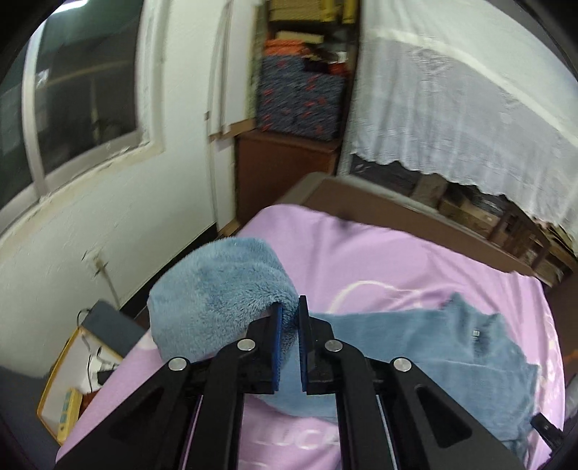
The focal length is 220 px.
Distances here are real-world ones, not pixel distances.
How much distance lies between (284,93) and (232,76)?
32.9cm

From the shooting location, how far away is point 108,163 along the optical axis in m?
0.63

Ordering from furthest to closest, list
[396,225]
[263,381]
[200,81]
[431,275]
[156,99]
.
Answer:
[200,81] > [156,99] > [396,225] > [431,275] > [263,381]

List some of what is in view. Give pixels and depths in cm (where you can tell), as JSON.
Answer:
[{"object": "open box", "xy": [72, 379]}, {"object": "pink blanket", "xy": [379, 260], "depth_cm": 36.9}, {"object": "window", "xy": [72, 109]}, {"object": "garment", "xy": [433, 354], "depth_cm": 21.5}, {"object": "brown table", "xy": [397, 210], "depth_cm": 52.3}, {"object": "white lace cloth", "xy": [451, 101]}]

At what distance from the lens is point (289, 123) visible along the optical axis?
46.14 inches

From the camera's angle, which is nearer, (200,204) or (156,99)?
(156,99)

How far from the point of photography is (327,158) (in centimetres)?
108.6

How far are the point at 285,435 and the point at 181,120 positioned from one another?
1.14 meters

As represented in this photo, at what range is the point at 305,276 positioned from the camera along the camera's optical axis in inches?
12.93

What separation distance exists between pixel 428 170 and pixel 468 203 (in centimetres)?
33.2

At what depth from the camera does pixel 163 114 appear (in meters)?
0.72

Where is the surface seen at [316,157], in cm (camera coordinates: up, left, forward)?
(45.9, -13.8, 110.0)

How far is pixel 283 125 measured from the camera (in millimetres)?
1192

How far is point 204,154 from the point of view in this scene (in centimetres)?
106.0

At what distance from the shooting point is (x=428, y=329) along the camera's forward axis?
9.48 inches

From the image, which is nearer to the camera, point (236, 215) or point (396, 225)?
point (396, 225)

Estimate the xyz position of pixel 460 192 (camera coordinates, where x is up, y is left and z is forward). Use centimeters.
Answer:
(28.8, -94.5, 94.0)

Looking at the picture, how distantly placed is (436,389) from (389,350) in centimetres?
20.6
